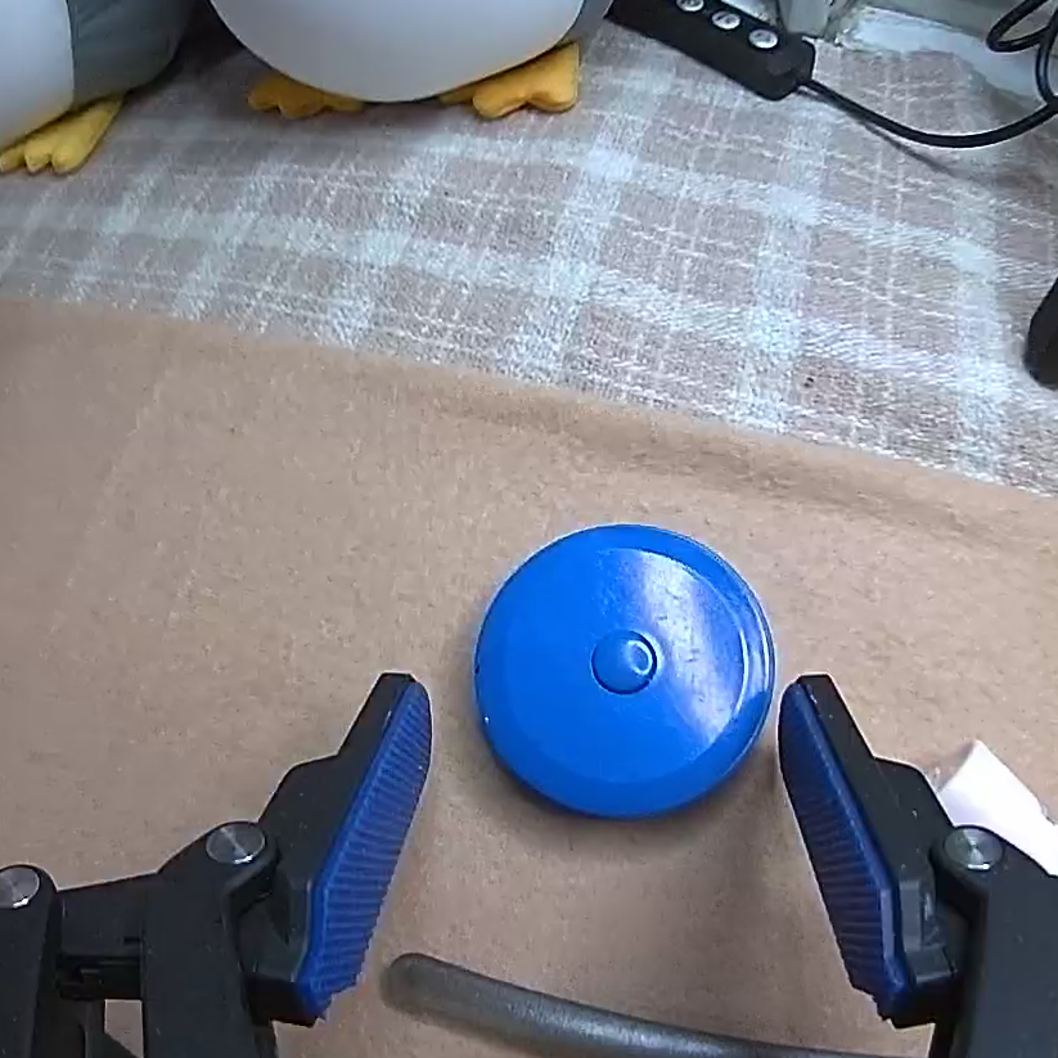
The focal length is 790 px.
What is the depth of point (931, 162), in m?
0.189
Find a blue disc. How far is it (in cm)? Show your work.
Location: (622, 647)
Edge pixels: (475, 671), (773, 671)
Size in pixels = 773 - 475 = 298 px
Actual size ≈ 4.9 cm
Depth = focal length × actual size / size in pixels = 790 × 4.9 / 298 = 13.0 cm
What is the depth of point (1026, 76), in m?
0.199
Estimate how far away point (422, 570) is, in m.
0.148
